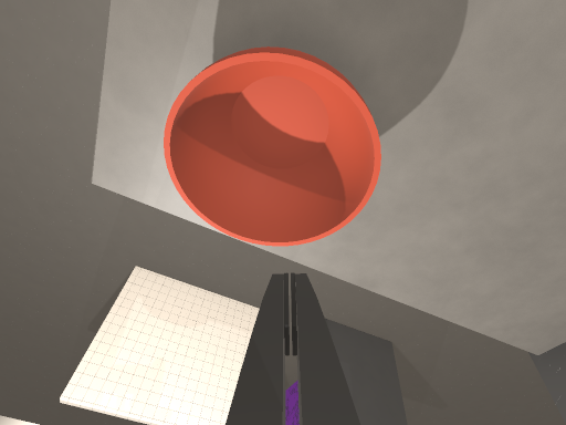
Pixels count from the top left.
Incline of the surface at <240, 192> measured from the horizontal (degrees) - 64°
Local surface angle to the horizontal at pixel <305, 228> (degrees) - 85°
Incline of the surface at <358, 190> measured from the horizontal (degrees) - 85°
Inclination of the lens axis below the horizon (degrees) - 51°
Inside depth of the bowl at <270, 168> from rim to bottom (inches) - 3.1 in
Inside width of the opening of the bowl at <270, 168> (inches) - 6.1 in
